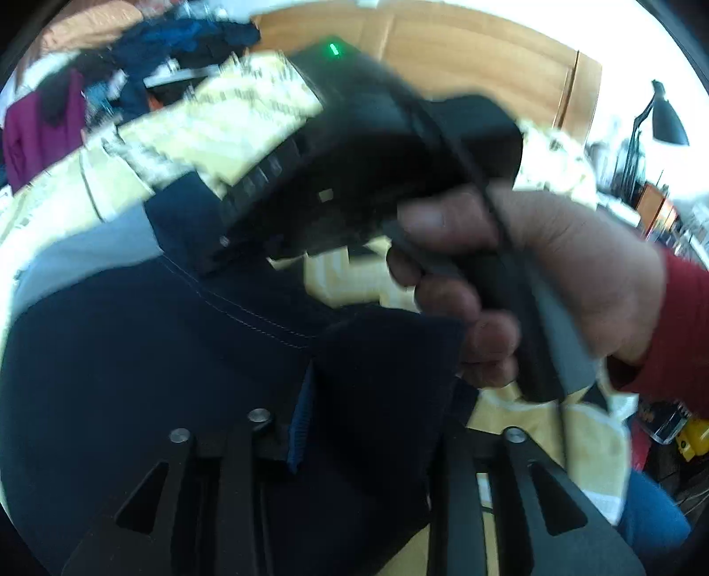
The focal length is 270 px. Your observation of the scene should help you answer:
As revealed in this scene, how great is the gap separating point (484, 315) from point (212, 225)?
124mm

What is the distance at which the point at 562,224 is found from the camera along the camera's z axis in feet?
0.214

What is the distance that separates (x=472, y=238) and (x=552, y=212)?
3.0 centimetres

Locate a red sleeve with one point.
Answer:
[674, 328]

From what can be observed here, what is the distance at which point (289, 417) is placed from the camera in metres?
0.076

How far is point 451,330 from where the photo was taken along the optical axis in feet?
0.217

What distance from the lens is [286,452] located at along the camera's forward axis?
65 millimetres

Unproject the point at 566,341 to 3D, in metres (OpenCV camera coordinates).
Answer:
(0.071, 0.015, 0.069)

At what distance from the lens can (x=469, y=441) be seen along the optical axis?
0.216ft

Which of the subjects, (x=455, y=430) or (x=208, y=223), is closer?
(x=455, y=430)

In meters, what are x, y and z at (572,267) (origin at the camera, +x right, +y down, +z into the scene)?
(0.070, -0.009, 0.065)

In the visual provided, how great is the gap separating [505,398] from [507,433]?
77 mm

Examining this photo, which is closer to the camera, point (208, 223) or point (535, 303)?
point (535, 303)

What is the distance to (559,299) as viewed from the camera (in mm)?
70

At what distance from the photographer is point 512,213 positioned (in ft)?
0.233

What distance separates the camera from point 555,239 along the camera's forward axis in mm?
67
